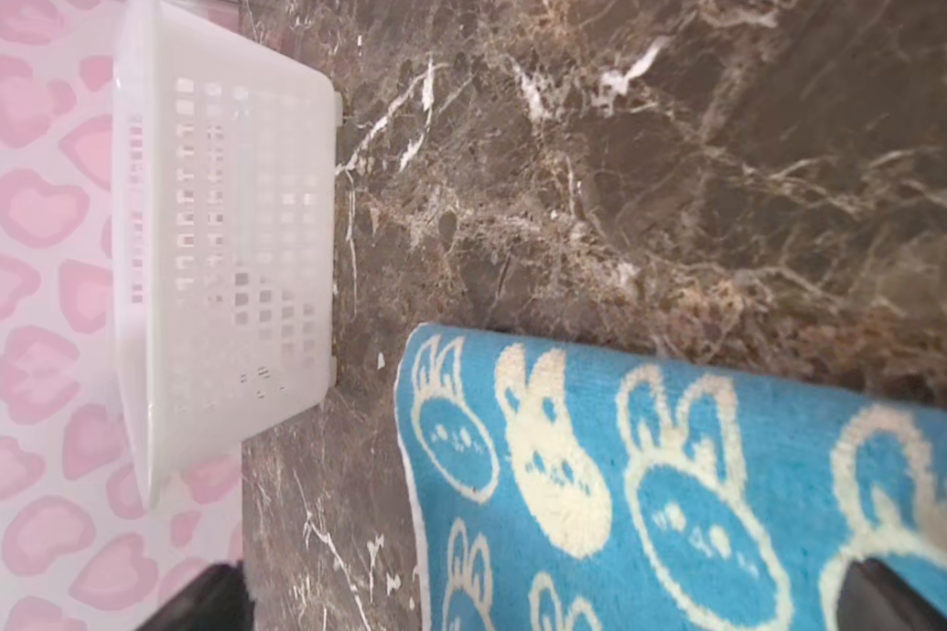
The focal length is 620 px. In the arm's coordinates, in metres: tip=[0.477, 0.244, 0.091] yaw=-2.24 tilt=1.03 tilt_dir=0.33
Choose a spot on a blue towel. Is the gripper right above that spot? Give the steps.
Blue towel: at (651, 508)
Where the gripper would land: (792, 492)
Offset right in the picture ≈ -0.042 m
Offset up in the picture ≈ -0.016 m
Picture right, in the arm's axes = (cos(yaw), sin(yaw)) = (cos(-2.24), sin(-2.24)) = (-0.620, -0.784)
Picture up, in the arm's axes = (-sin(yaw), cos(yaw)) = (0.784, -0.620)
Move = offset right × picture right + offset up × picture up = -0.042 × (-0.620, -0.784) + (-0.016) × (0.784, -0.620) = (0.013, 0.043) m
Target = tip + move = (0.477, 0.244) + (0.013, 0.043) = (0.490, 0.287) m
Length of the move = √(0.013² + 0.043²) = 0.045 m
Lined up (within 0.02 m)? 0.045 ≥ 0.02, so no
